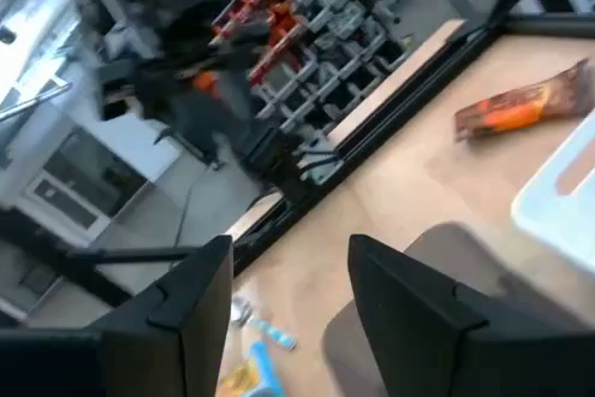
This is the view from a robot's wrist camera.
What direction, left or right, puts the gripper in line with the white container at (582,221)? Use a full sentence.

To line up with the white container at (582,221), the gripper must shift right.

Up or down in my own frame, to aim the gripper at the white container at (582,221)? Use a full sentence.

For pointing at the white container at (582,221), the required vertical shift in the gripper frame is down.

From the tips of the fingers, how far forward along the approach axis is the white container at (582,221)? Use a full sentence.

The forward distance from the fingertips along the approach axis to the white container at (582,221) is 13.7 cm.

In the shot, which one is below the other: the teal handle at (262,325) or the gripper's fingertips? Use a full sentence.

The teal handle at (262,325) appears below the gripper's fingertips in the shot.

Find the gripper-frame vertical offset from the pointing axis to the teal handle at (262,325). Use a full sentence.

The TCP, moving up or down in the gripper's frame to center on the teal handle at (262,325), needs to go 29.9 cm down.

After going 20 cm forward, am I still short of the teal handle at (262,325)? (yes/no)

Yes

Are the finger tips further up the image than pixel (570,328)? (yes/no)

Yes.

